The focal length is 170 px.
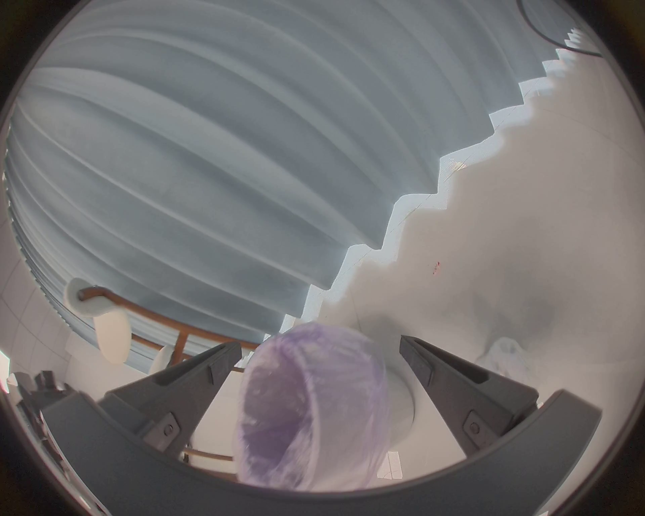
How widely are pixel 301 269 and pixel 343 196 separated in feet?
0.768

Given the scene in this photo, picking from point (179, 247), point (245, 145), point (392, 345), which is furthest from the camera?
point (179, 247)

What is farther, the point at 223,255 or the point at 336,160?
the point at 223,255

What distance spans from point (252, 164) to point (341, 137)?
0.203 metres

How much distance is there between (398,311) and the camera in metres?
0.366

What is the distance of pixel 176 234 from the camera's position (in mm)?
425

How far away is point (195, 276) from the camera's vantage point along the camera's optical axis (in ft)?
1.516

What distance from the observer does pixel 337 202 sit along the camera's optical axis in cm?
37.8

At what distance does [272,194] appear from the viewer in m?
0.421

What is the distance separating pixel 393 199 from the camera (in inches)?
18.41

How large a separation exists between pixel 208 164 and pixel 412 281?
0.557 meters

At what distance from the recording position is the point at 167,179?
30.4 centimetres

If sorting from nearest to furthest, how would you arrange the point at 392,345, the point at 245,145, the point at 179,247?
the point at 245,145 → the point at 392,345 → the point at 179,247

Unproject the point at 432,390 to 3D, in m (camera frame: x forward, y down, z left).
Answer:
(0.060, 0.062, -0.052)

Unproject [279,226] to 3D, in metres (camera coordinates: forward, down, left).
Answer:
(0.451, -0.083, 0.112)

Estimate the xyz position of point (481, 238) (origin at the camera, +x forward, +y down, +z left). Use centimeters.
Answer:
(25.7, -3.6, -30.3)

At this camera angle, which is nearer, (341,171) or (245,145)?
(245,145)

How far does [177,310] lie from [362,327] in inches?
26.57

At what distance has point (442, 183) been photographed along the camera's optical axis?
0.382 meters

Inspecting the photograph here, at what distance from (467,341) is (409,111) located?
44.3 centimetres

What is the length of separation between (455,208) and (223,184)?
0.547 meters

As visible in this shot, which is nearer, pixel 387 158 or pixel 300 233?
pixel 387 158

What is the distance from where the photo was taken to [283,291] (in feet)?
1.982
